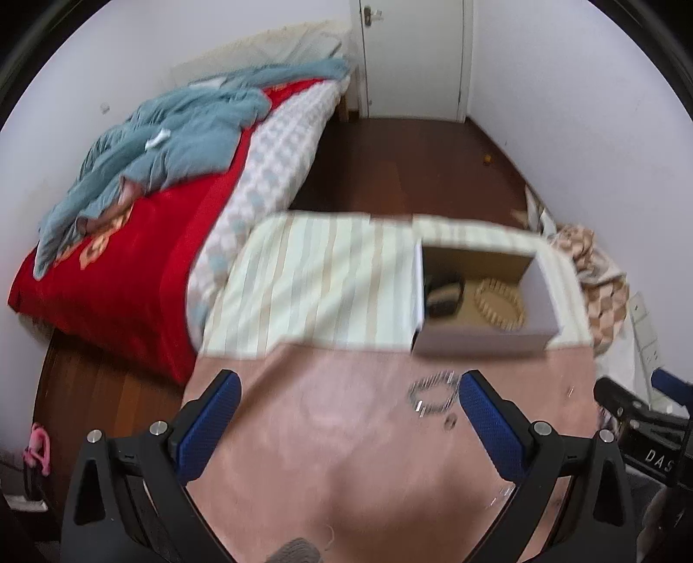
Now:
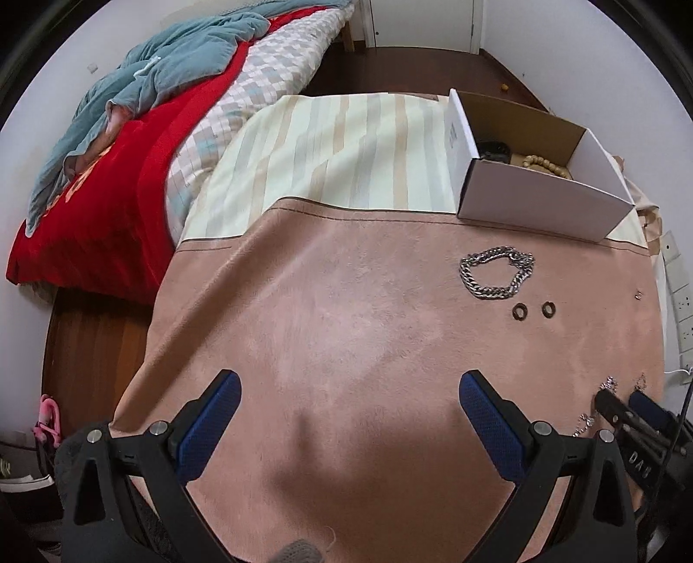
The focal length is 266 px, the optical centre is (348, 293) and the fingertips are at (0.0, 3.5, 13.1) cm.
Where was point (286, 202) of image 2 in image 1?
[286, 346]
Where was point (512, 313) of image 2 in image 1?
[444, 424]
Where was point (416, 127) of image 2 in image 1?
[389, 267]
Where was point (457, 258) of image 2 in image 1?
[408, 384]
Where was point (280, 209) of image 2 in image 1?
[281, 351]
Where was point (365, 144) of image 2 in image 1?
[347, 289]
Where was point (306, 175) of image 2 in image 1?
[301, 317]
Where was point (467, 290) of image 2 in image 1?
[413, 408]
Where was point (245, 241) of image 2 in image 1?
[258, 369]
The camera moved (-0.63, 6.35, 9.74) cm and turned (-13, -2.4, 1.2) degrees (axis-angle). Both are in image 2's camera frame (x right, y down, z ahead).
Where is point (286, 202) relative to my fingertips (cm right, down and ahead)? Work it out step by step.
In image 1: (286, 346)
Lens distortion: too large to triangulate
Depth by eye ≈ 20.5 cm
Right of the camera ≈ -5.1 cm
Down from the camera ≈ -7.5 cm
From the fingertips = (right, down, depth) − fingertips = (-5.1, -7.5, 20.5) − (0.0, 3.5, 13.1) = (-5.1, -11.0, 7.4) cm
Would the fingertips close on that exact spot? no
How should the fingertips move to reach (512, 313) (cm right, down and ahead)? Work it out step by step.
In image 1: (444, 424)
Lens distortion: too large to triangulate
Depth by eye ≈ 17.5 cm
Right of the camera ≈ 12.5 cm
Down from the camera ≈ 1.5 cm
From the fingertips = (right, down, depth) − fingertips = (12.5, 1.5, 17.5) − (0.0, 3.5, 13.1) = (12.5, -2.0, 4.4) cm
Would the fingertips close on that exact spot? no
